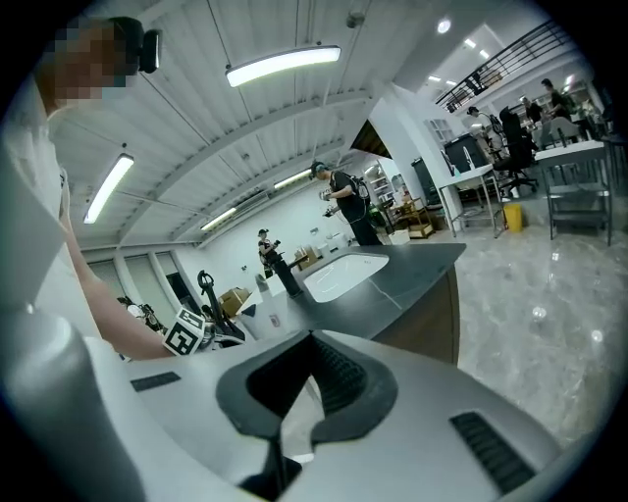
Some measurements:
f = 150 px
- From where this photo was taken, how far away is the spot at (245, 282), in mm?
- 4106 millimetres
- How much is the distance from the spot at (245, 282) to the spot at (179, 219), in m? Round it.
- 2.46 metres
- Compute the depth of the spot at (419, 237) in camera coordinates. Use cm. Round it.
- 230 centimetres
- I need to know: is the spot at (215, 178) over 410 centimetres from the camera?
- nope
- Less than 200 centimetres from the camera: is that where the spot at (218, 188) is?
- nope
